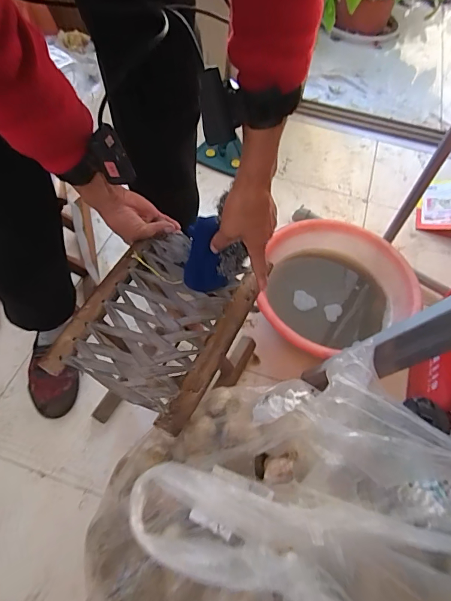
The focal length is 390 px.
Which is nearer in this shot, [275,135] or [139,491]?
[139,491]

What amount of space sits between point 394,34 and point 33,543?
6.421ft

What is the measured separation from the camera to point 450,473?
0.331m

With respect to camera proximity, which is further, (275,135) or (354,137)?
(354,137)

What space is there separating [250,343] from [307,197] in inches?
19.49

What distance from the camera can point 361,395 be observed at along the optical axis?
1.157ft

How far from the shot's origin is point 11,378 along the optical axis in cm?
73.4

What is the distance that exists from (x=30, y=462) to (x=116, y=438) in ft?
0.476

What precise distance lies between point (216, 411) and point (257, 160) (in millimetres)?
305

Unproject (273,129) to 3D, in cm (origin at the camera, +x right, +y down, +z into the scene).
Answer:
(4.8, -17.2, 39.6)

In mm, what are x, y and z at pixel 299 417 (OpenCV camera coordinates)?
(67, 107, 356)

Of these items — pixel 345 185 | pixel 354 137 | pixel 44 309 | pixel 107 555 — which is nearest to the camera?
pixel 107 555

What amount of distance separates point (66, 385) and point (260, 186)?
0.513 meters

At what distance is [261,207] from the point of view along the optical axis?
0.448 metres

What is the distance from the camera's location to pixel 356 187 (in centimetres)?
108.7

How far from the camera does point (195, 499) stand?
32.1 centimetres

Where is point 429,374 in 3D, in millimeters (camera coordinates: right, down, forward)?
(362, 131, 697)

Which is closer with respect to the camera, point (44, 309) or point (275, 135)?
point (275, 135)

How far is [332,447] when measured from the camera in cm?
36.6

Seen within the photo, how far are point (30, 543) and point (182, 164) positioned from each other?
65.6 cm

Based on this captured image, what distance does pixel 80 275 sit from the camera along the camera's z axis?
835 mm

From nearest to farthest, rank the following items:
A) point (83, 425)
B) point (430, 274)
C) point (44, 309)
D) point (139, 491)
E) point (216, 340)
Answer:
point (139, 491), point (216, 340), point (44, 309), point (83, 425), point (430, 274)

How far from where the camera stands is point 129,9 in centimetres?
49.0
